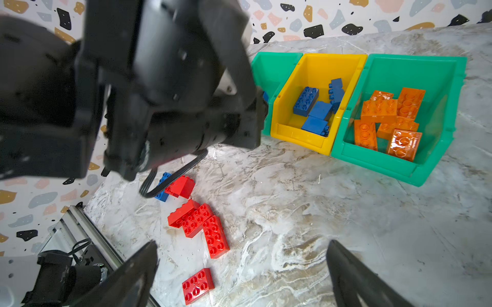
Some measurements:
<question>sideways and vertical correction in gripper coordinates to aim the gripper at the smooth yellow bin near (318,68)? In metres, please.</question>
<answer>right 0.162; up 0.074</answer>
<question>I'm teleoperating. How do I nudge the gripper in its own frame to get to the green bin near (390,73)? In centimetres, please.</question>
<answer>right 25.9; up 7.0; forward 27.0</answer>
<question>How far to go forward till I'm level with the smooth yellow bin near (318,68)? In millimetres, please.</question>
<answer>347</answer>
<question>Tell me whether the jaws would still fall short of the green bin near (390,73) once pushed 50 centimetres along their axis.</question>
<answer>No.</answer>
